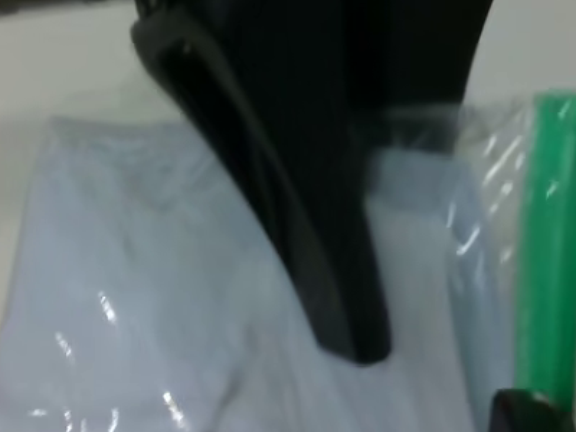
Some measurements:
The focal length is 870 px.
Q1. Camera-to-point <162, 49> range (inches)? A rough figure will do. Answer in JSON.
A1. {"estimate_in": 6}

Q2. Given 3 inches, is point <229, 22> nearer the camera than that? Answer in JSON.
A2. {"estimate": false}

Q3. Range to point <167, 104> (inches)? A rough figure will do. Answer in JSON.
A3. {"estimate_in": 16}

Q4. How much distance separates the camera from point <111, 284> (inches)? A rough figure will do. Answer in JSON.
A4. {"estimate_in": 14}

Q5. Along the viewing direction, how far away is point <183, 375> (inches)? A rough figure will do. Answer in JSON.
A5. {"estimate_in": 13}

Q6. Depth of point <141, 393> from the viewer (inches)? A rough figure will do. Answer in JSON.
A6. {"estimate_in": 13}

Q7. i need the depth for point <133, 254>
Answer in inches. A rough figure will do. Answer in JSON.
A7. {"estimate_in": 14}

